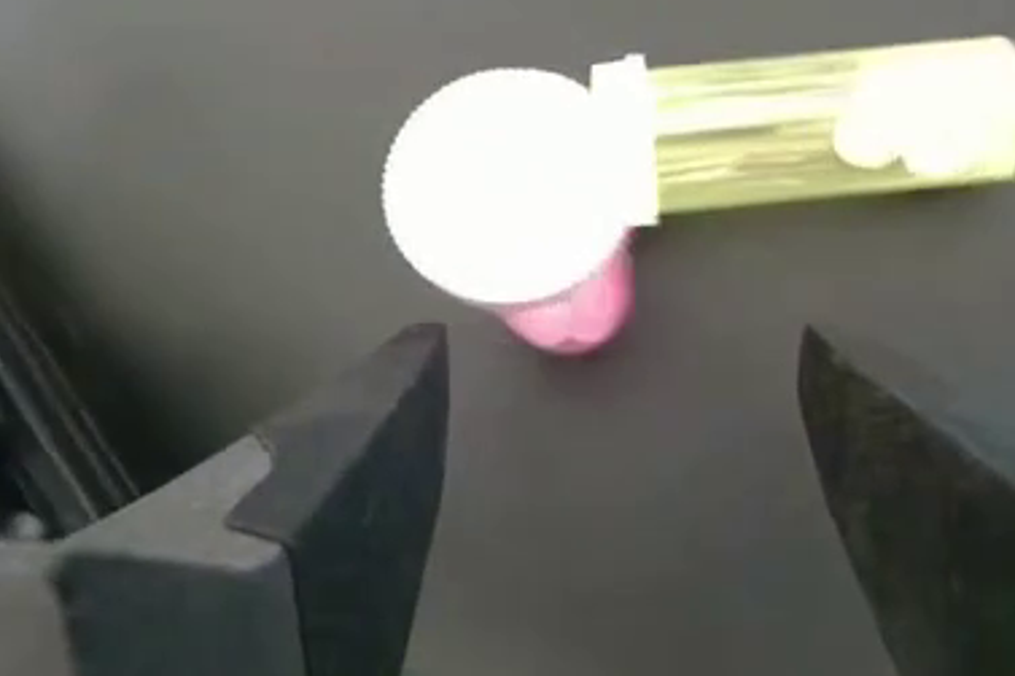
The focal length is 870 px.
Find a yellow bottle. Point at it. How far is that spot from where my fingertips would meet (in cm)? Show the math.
Where the fingertips would meet: at (615, 366), depth ≈ 11.0 cm
Yellow bottle: at (827, 133), depth ≈ 13.5 cm
Ahead = object depth - fingertip depth = 13.5 - 11.0 = 2.5 cm
Right of the fingertips ≈ 3.5 cm
Down from the fingertips ≈ -3.1 cm
Distance = sqrt(ahead^2 + right^2 + down^2) = sqrt(2.5^2 + 3.5^2 + (-3.1)^2) = 5.3 cm
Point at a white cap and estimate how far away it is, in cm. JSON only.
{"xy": [515, 203], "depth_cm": 9.0}
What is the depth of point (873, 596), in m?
0.085
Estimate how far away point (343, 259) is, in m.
0.159
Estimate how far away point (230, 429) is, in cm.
15.7
